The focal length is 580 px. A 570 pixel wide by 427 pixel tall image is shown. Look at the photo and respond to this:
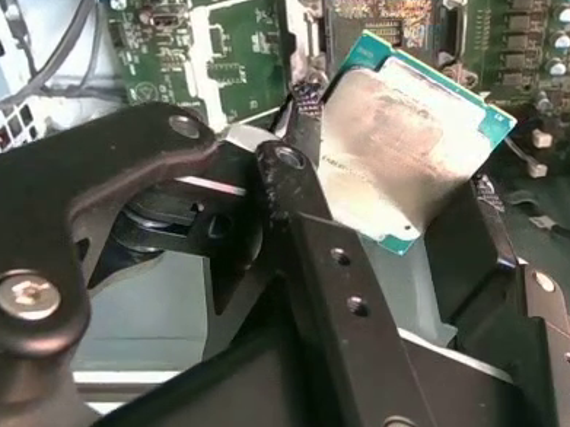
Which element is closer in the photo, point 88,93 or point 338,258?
point 338,258

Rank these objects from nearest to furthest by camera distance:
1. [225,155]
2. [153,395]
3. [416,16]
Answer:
[153,395], [225,155], [416,16]

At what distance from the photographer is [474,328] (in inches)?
4.54

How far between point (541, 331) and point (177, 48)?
0.864 ft

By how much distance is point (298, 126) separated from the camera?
12.9 centimetres

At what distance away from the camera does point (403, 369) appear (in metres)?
0.071

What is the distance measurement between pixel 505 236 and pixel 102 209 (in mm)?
87

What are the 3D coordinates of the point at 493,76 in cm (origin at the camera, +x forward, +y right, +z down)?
(30.0, 11.2, -7.4)

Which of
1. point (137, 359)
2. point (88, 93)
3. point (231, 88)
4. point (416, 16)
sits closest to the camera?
point (137, 359)

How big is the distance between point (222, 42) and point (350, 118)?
0.189m

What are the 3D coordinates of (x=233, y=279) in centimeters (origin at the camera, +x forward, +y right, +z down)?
(10.8, -0.9, 1.2)

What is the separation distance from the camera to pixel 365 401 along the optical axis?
2.52 inches

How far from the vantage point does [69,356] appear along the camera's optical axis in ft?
0.212

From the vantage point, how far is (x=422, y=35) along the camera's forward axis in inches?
11.35

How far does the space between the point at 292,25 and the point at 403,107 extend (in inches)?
6.55

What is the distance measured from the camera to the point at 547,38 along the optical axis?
0.931ft

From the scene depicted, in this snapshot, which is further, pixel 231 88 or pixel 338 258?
pixel 231 88

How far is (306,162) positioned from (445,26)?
0.206m

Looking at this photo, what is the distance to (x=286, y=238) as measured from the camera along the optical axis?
0.295 ft

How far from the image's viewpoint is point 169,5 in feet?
0.973

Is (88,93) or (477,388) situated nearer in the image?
(477,388)

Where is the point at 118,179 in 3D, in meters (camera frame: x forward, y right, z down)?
(0.087, -0.024, -0.005)

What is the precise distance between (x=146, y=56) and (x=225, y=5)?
0.055m
